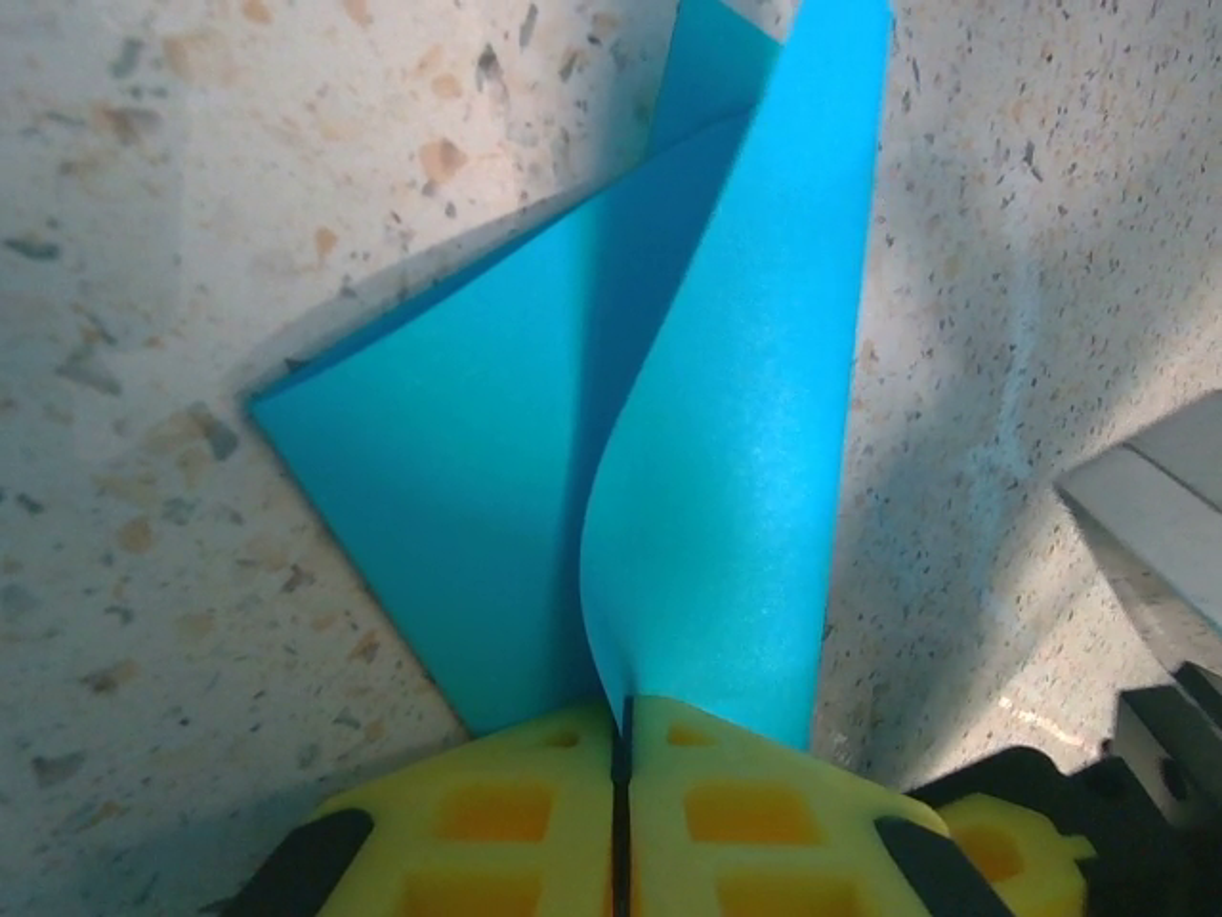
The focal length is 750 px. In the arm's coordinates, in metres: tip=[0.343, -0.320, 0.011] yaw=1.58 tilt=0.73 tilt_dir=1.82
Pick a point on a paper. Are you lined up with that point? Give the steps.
Paper: at (726, 438)
Spot straight below the gripper: (612, 723)
Offset right in the picture ≈ 0.008 m
Offset up in the picture ≈ 0.038 m
Picture right, in the arm's axes = (cos(yaw), sin(yaw)) = (cos(1.58), sin(1.58)) = (-0.009, 1.000)
Picture up, in the arm's axes = (-sin(yaw), cos(yaw)) = (-1.000, -0.009)
Move = offset right × picture right + offset up × picture up = 0.008 × (-0.009, 1.000) + 0.038 × (-1.000, -0.009) = (-0.038, 0.008) m
Target = tip + move = (0.343, -0.320) + (-0.038, 0.008) = (0.305, -0.312) m
Length of the move = √((-0.038)² + 0.008²) = 0.039 m
Lined up (within 0.02 m)? 0.039 ≥ 0.02, so no
